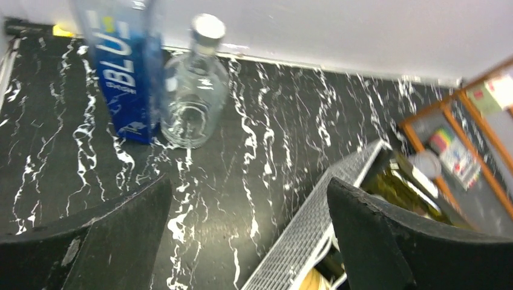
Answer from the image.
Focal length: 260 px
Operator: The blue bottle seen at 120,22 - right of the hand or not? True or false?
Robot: false
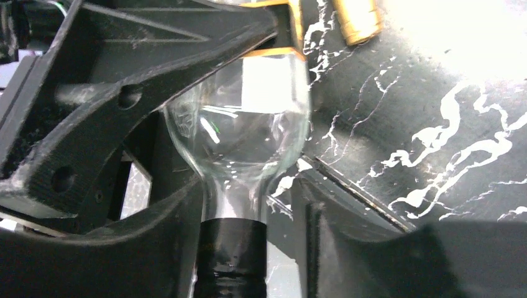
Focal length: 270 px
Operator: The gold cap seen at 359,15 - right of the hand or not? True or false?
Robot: true
